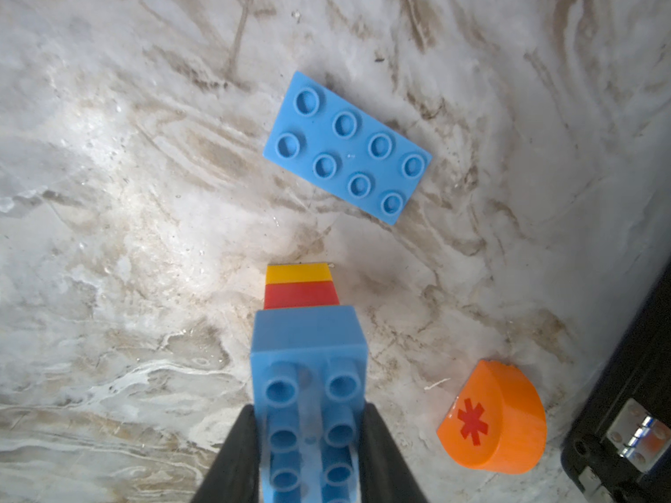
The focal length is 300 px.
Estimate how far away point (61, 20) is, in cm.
11.1
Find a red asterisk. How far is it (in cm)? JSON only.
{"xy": [494, 423], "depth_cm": 17.2}
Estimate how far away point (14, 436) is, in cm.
18.0
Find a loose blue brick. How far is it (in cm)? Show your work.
Pixel: (346, 145)
Endpoints: (278, 113), (415, 188)
Size in the image = √((415 - 278)² + (188 - 113)²) = 156 px
Actual size ≈ 6.3 cm
Distance = focal length × actual size / size in the image = 300 × 6.3 / 156 = 12.1 cm
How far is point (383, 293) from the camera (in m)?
0.167
